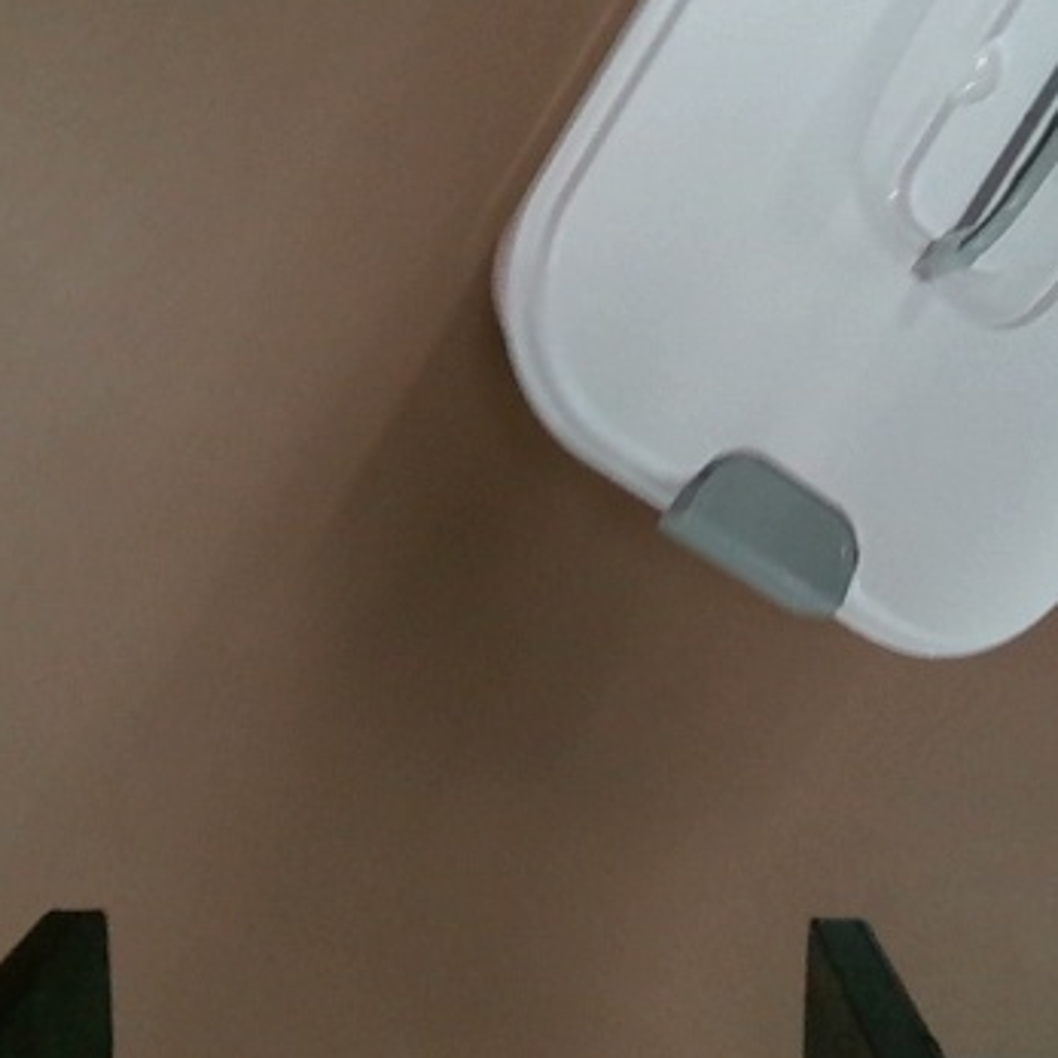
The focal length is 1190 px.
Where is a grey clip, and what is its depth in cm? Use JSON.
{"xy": [748, 516], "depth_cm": 36.7}
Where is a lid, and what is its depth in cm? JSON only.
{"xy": [992, 80], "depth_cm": 36.4}
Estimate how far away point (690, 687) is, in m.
0.547
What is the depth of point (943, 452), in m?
0.385
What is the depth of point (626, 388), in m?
0.353
